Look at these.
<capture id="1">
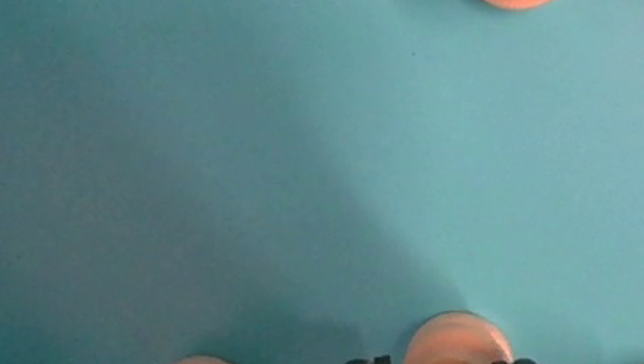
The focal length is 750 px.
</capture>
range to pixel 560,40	9 centimetres
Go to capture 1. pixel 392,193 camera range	10 centimetres
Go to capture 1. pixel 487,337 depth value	10 centimetres
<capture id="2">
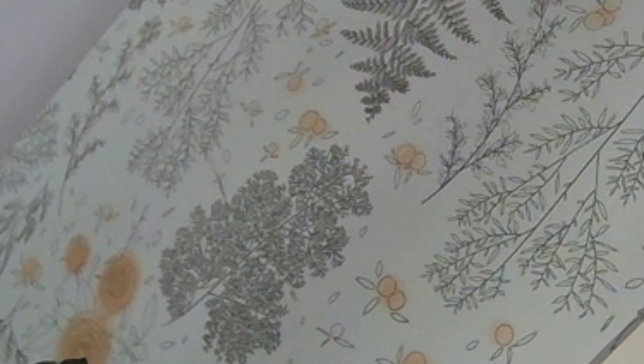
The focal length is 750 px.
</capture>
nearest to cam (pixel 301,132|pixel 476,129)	Pixel 476,129
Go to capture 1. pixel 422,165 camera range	10 centimetres
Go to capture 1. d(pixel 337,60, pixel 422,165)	2 centimetres
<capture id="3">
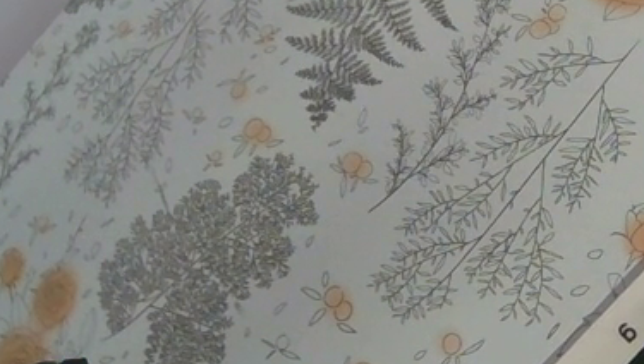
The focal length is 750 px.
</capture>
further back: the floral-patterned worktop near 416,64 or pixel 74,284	Pixel 74,284
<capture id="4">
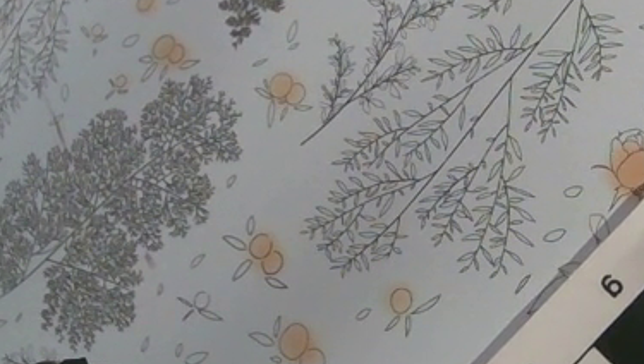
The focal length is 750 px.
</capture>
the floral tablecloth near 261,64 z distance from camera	30 centimetres
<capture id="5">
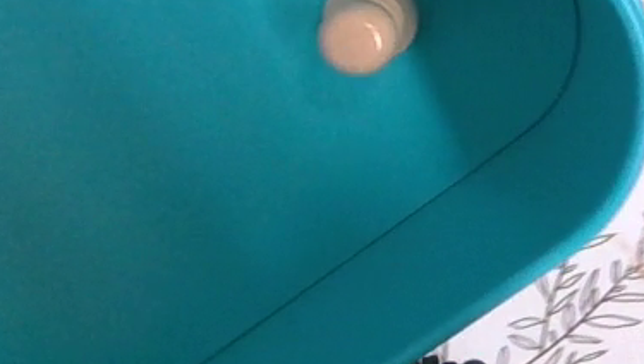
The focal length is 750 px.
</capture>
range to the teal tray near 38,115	15 centimetres
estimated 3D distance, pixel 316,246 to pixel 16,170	6 centimetres
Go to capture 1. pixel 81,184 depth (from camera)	12 centimetres
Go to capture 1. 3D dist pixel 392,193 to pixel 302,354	3 centimetres
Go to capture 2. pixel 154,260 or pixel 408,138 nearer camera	Pixel 408,138
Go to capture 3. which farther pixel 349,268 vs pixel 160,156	Pixel 160,156
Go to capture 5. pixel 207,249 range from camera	15 centimetres
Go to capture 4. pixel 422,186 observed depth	26 centimetres
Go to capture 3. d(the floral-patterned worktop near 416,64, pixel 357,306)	11 centimetres
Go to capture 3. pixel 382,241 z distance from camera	33 centimetres
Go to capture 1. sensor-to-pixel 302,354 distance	11 centimetres
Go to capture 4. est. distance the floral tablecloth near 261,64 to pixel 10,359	16 centimetres
